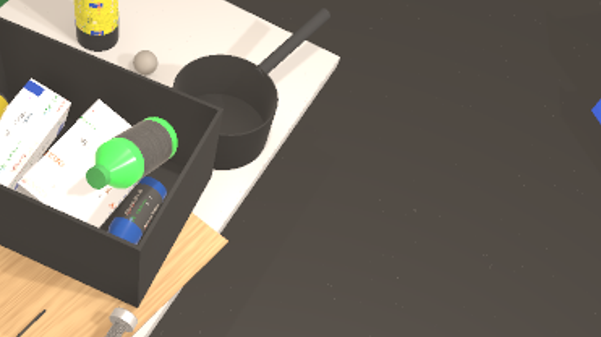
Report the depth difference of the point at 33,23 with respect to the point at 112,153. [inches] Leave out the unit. 14.3
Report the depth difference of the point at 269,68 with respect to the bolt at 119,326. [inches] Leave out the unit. 9.8
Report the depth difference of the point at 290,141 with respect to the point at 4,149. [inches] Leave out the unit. 50.0
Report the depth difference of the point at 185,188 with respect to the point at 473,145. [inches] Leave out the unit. -56.4
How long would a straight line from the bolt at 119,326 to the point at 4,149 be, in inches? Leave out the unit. 12.2
